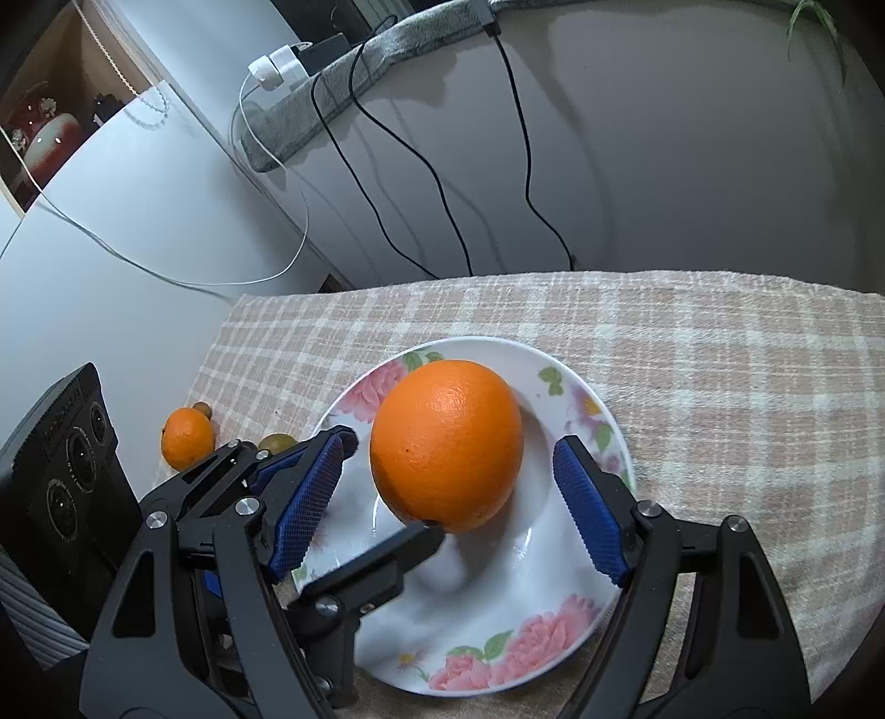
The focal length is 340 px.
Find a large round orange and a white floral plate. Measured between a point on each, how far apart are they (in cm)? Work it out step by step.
Large round orange: at (447, 430), depth ≈ 11.7 cm
White floral plate: at (511, 595), depth ≈ 11.9 cm
Difference in the image plane ≈ 8.4 cm
Depth difference = 11.9 - 11.7 = 0.2 cm
Straight-line distance = √(difference in the image plane² + depth difference²) = √(8.4² + 0.2²) = 8.4 cm
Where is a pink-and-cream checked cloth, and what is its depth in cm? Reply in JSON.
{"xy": [680, 353], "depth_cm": 15.3}
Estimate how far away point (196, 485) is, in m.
0.125
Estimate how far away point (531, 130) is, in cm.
29.0
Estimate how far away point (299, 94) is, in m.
0.303
